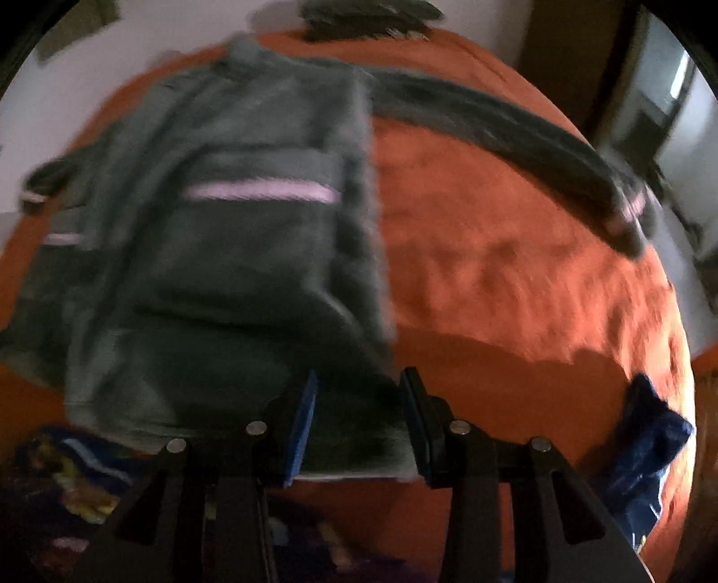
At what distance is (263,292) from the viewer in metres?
0.151

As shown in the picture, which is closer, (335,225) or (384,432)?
(384,432)

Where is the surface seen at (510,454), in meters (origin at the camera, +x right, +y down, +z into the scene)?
(0.048, 0.048, 0.067)

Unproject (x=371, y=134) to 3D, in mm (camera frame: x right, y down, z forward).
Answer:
(15, -174, 249)

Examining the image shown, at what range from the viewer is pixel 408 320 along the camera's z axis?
0.549 feet

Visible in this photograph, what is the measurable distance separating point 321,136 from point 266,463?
0.244 meters

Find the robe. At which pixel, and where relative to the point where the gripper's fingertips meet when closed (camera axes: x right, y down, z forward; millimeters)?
(251, 268), offset (-64, -56, 27)

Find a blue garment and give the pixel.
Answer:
(646, 440)

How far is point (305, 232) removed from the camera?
0.167 m

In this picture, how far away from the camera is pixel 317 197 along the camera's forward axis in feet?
0.590

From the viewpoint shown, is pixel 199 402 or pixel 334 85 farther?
pixel 334 85

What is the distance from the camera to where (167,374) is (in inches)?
5.33

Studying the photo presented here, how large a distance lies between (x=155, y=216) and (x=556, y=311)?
33.1cm

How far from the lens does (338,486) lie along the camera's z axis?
0.130 metres

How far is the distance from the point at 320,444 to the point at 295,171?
18.1 cm

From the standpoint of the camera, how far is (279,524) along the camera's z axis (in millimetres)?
113

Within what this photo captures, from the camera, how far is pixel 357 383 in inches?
5.54

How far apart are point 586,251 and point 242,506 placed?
290 mm
